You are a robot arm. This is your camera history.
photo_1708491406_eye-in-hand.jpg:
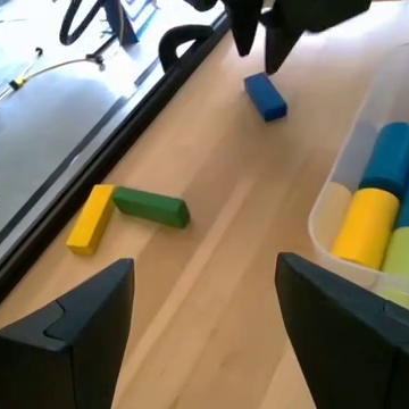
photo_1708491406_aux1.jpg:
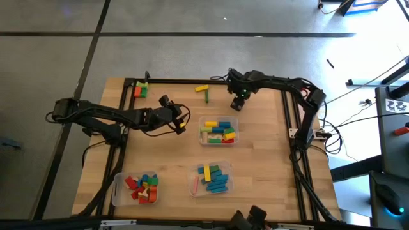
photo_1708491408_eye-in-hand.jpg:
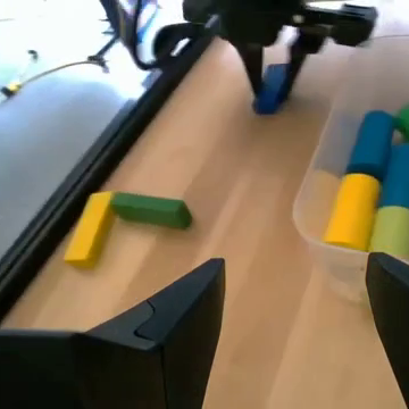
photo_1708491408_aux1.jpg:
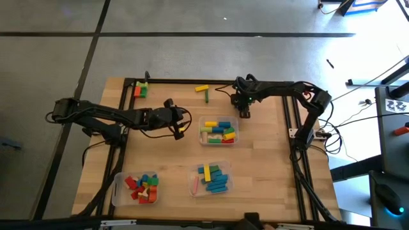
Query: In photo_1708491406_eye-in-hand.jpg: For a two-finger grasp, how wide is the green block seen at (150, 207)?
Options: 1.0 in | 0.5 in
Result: 1.0 in
